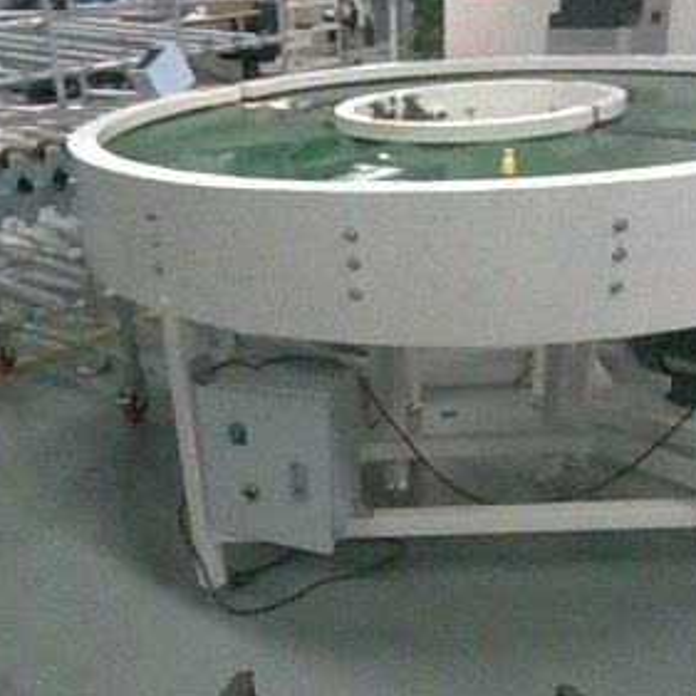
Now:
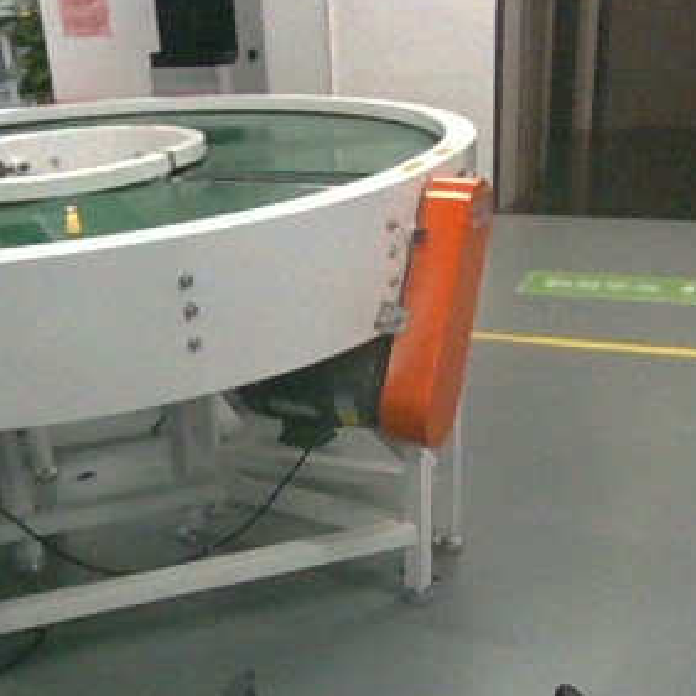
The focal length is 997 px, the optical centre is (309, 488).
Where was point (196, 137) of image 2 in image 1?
[619, 94]
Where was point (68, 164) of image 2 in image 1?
[487, 114]
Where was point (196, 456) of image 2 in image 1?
[566, 408]
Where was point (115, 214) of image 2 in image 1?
[546, 159]
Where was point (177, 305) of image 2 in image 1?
[607, 248]
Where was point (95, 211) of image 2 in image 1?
[526, 156]
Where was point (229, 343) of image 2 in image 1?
[648, 290]
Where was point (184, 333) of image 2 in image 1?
[609, 275]
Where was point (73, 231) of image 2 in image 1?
[510, 171]
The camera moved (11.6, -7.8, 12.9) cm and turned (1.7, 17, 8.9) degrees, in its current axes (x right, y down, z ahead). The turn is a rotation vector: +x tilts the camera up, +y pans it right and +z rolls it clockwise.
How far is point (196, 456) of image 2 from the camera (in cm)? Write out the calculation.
Same point in image 1: (566, 408)
Lens distortion: small
With the camera's turn undone = (566, 408) rotated by (-1.7, -17, -8.9) degrees = (253, 425)
Parallax in x = 253 - 196 = 57 px
Pixels from centre = 253 - 309 = -56 px
Depth = (focal length * move right - pixels from centre * move ahead) / parallax = (997 * 11.6 - (-56) * 12.9) / 57 = (11565.2 - (-722.4)) / 57 = 12287.6 / 57 = 215.6 cm
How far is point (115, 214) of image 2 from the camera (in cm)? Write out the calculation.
Same point in image 1: (546, 159)
Lens distortion: small
With the camera's turn undone = (546, 159) rotated by (-1.7, -17, -8.9) degrees = (196, 188)
Parallax in x = 196 - 115 = 81 px
Pixels from centre = 196 - 309 = -113 px
Depth = (focal length * move right - pixels from centre * move ahead) / parallax = (997 * 11.6 - (-113) * 12.9) / 81 = (11565.2 - (-1457.7)) / 81 = 13022.9 / 81 = 160.8 cm
